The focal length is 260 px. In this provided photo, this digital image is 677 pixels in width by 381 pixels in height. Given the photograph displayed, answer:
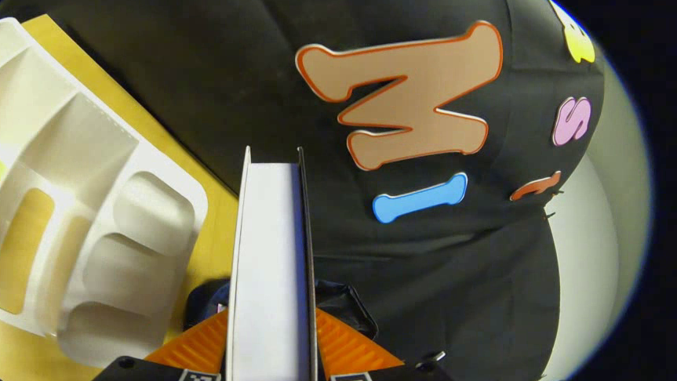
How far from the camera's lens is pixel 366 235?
84.5 centimetres

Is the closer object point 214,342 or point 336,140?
point 214,342

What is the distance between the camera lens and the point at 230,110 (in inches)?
13.78

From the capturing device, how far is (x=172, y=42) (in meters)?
0.23

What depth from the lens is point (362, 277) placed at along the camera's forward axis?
1.05 meters

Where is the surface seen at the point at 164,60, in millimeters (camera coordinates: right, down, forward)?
(-230, -222, 250)

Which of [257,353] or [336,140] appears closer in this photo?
[257,353]

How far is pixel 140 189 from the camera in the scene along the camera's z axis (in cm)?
17.2

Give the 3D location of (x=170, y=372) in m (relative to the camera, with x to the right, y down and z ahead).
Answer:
(-0.051, 0.071, 0.048)

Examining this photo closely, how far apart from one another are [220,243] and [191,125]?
30.6cm

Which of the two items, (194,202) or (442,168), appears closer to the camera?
(194,202)

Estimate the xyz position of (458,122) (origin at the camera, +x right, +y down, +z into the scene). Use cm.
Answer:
(22.3, -13.6, 40.4)

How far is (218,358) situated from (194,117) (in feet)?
1.35

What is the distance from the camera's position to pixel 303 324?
9.2 centimetres

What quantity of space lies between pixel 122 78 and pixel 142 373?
46.9 cm

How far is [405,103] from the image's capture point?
1.169 feet

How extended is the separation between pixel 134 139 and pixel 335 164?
376 millimetres

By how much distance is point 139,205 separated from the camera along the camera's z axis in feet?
0.57

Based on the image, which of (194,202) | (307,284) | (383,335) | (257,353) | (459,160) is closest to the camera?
(257,353)

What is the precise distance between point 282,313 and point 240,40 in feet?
1.09

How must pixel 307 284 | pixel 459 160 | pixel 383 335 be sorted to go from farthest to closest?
pixel 383 335
pixel 459 160
pixel 307 284

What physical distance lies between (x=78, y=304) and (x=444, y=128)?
547 mm

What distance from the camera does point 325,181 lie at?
1.782 feet
